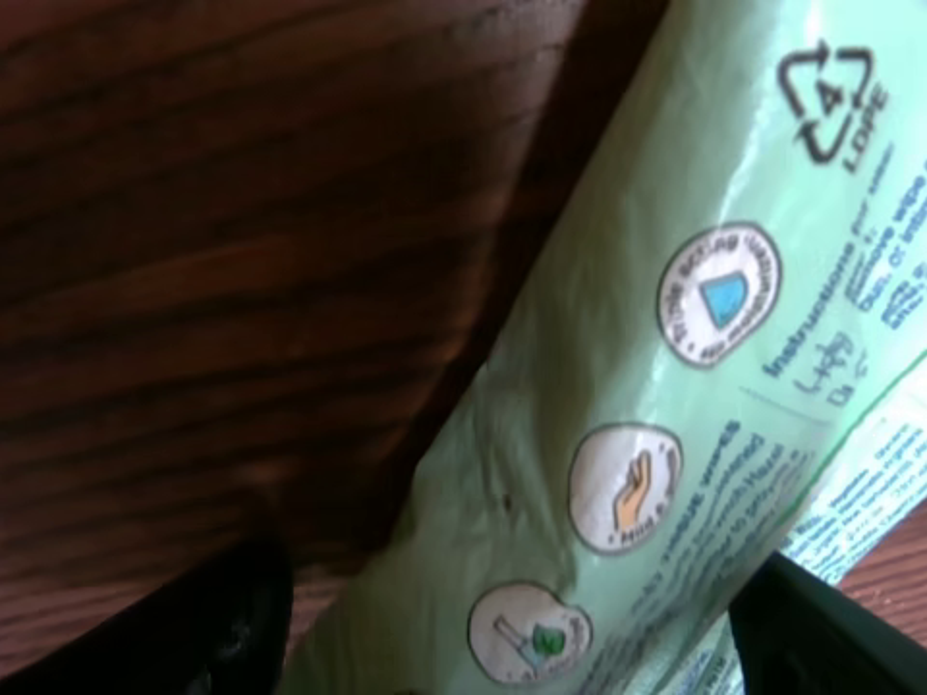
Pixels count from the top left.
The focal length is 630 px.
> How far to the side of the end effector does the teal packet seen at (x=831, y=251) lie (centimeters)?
3.5 right
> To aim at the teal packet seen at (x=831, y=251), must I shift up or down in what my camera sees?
up
